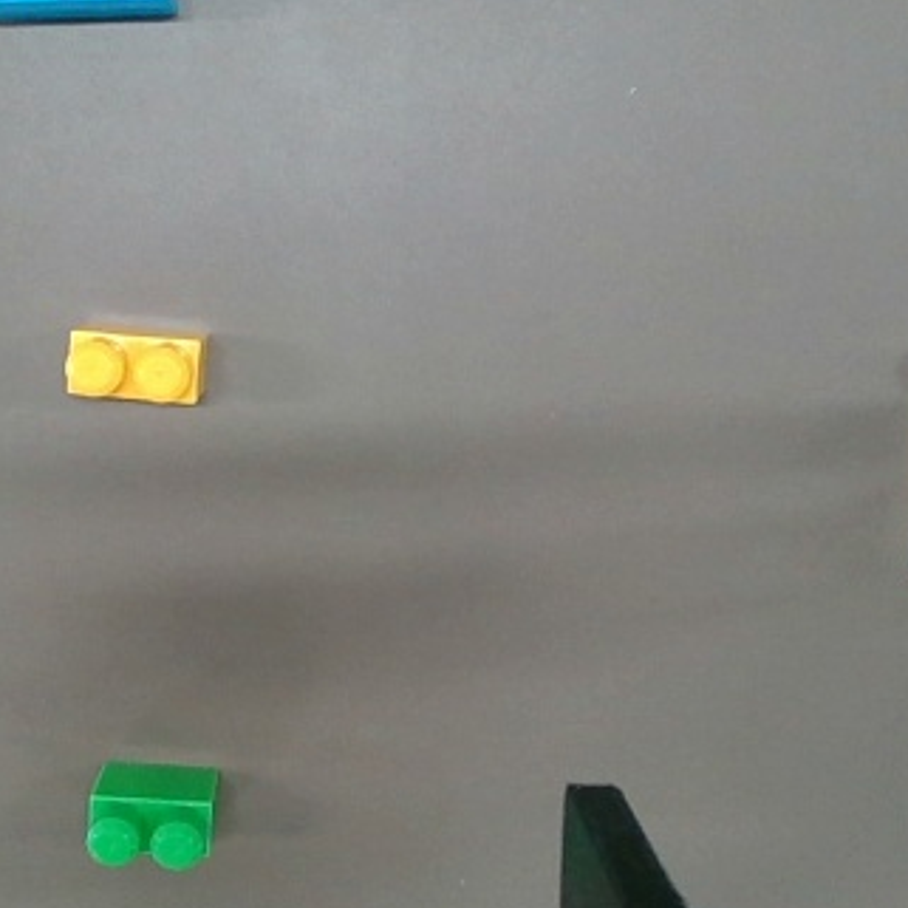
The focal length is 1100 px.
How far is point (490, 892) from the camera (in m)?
0.608
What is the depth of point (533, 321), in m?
0.559
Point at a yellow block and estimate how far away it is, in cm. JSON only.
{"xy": [114, 366], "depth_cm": 51.6}
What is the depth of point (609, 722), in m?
0.593
